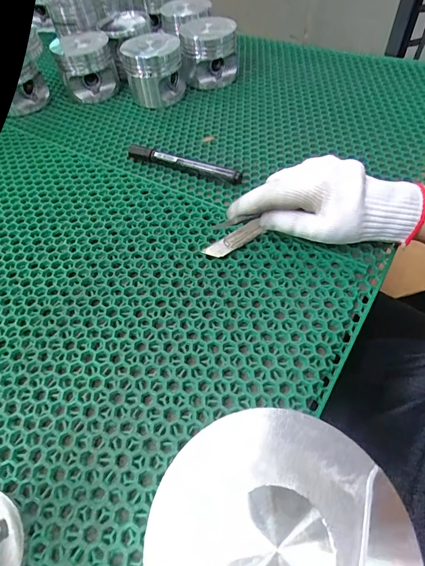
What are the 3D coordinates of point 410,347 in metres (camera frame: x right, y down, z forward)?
(0.249, 0.081, 0.434)

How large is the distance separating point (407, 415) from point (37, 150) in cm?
53.4

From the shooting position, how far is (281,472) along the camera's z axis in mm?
115

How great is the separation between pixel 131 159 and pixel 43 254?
162mm

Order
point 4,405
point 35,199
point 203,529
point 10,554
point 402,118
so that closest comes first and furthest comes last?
point 203,529, point 10,554, point 4,405, point 35,199, point 402,118

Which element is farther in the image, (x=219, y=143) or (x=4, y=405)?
(x=219, y=143)

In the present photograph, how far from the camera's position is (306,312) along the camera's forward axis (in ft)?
0.946

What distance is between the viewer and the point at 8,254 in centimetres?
34.5

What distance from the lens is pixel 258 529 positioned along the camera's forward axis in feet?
0.353

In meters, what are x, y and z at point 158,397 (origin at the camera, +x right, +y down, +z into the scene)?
(-0.040, 0.085, 0.257)

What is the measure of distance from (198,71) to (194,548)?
21.30 inches

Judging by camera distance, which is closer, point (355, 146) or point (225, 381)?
point (225, 381)

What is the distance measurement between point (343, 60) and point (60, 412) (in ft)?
1.941

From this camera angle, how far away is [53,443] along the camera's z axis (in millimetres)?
244

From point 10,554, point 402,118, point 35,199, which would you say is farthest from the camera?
point 402,118

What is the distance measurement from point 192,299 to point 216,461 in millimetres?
191

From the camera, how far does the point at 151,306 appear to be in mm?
300

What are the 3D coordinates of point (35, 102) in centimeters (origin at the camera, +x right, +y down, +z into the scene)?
(-25.2, -25.8, 49.3)

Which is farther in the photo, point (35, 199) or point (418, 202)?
point (35, 199)

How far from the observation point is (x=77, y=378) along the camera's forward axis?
0.881 feet

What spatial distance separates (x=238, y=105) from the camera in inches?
18.80

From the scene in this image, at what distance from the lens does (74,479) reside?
231 millimetres

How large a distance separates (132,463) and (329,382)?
0.495 ft
